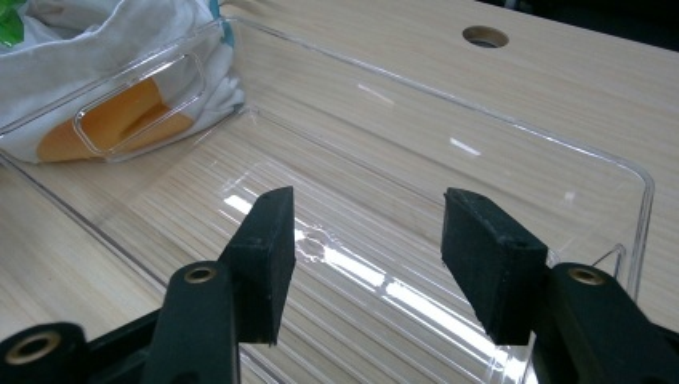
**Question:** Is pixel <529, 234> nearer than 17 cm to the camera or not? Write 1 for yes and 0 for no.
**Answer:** 1

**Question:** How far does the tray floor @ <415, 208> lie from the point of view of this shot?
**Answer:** 23.1 cm

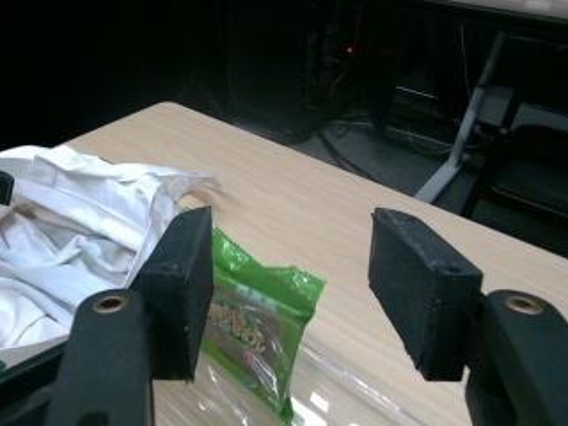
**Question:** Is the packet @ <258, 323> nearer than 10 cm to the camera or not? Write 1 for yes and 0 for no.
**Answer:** 0

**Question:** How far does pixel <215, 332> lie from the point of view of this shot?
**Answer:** 29.9 cm

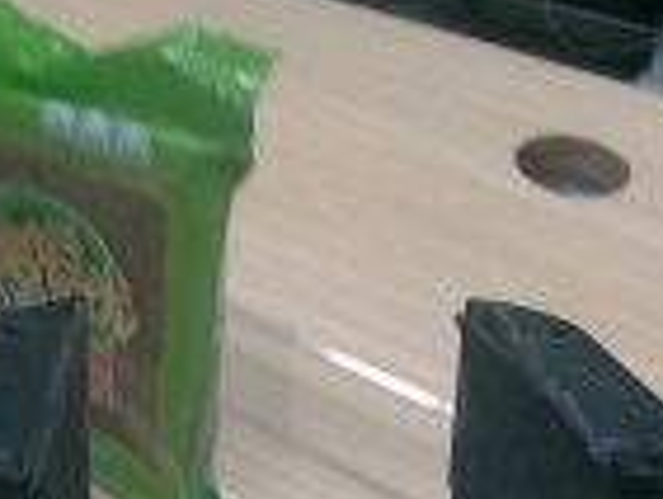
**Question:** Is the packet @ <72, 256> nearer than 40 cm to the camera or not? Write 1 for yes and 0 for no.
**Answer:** 1

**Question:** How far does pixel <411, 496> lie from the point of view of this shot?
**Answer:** 31.9 cm

